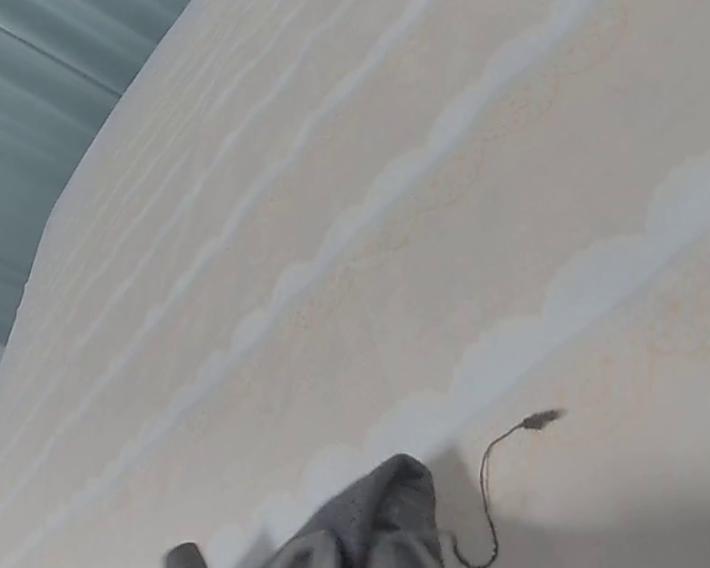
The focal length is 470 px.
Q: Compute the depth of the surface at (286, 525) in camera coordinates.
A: Roughly 132 millimetres from the viewpoint.
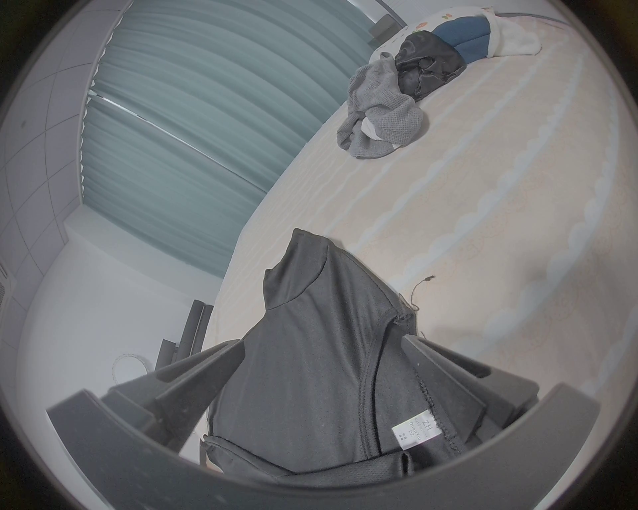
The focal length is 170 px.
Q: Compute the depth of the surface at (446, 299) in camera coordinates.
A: Roughly 109 millimetres from the viewpoint.
